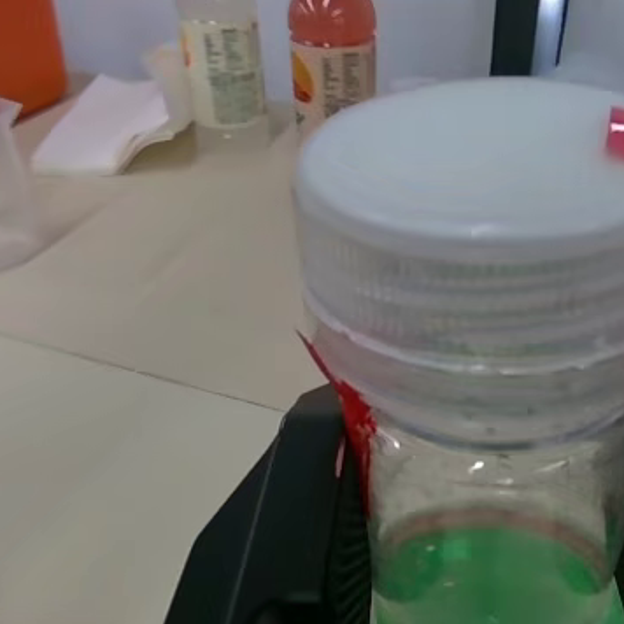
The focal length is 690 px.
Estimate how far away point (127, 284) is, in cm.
41.3
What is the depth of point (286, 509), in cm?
6.2
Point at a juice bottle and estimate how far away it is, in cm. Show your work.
Pixel: (332, 18)
Opposite edges: (290, 29), (374, 29)
Apparent size = 374 − 290 = 84 px
Physical size ≈ 5.8 cm
Distance = focal length × physical size / apparent size = 690 × 5.8 / 84 = 47.6 cm
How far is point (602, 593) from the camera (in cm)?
8.1
